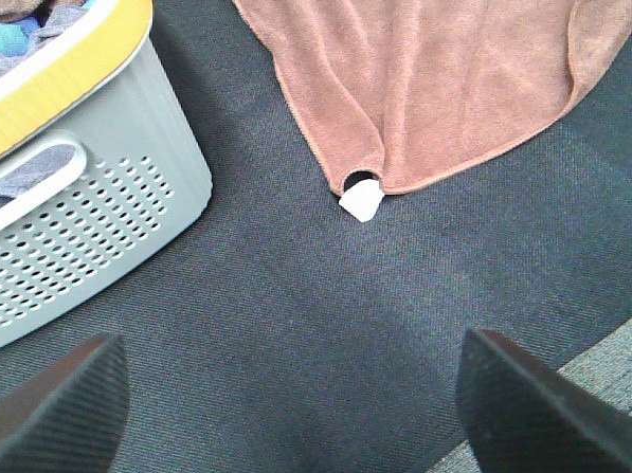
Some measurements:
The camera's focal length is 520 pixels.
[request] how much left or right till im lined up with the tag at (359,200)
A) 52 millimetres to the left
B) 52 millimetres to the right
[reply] B
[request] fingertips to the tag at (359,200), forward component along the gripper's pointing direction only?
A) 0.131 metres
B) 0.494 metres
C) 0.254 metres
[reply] C
